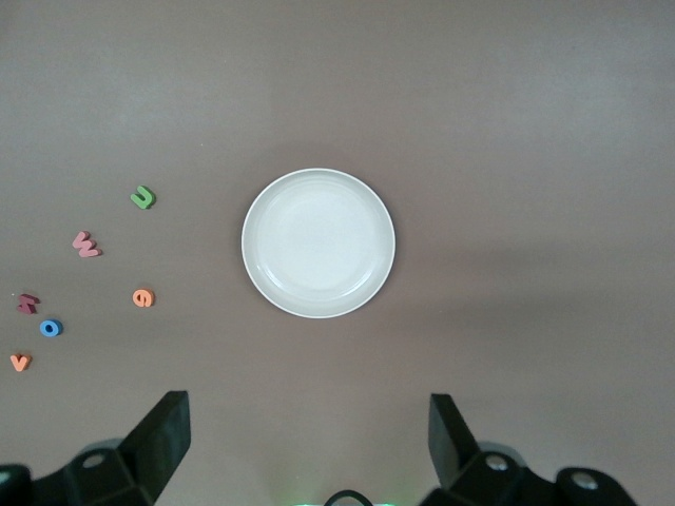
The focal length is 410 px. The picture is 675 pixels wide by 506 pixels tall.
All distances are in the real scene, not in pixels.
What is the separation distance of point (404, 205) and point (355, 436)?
356 millimetres

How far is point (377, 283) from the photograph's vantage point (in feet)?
1.798

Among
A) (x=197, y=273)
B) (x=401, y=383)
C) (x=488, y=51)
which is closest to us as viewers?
(x=488, y=51)

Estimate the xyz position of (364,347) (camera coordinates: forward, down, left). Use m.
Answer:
(0.585, 0.133, -0.035)

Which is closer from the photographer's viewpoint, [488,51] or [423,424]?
[488,51]

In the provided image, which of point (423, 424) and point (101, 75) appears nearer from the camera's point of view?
point (101, 75)

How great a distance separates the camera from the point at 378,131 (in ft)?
1.705

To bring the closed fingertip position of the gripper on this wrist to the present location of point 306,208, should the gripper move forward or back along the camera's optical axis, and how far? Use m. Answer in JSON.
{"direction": "forward", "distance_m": 0.372}

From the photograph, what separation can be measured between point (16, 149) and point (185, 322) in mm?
309

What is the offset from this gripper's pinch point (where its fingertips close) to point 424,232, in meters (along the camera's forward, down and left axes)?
(0.384, -0.090, -0.124)

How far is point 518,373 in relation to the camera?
0.595 metres

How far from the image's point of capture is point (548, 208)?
54.2cm

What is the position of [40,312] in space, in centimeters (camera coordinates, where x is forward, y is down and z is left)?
(56.9, 8.2, 42.2)

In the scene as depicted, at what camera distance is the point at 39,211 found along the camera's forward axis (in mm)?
538

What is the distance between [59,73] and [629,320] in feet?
2.716

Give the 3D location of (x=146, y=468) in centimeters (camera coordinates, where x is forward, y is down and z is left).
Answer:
(11.6, 6.1, 5.6)

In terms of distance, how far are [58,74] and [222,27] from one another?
212 mm

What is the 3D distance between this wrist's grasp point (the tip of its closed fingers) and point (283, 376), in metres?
0.453

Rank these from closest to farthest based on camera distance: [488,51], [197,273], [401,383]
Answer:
[488,51]
[197,273]
[401,383]

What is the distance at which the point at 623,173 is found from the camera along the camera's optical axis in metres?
0.533

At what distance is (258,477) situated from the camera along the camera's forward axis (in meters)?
0.633

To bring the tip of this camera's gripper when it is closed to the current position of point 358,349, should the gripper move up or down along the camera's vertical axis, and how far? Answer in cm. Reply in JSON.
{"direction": "down", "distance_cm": 7.6}

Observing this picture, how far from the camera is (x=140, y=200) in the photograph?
531mm

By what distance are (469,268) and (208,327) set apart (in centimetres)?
37.5

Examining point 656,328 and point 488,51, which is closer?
point 488,51

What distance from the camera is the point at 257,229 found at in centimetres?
53.5

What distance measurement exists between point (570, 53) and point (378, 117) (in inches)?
9.82
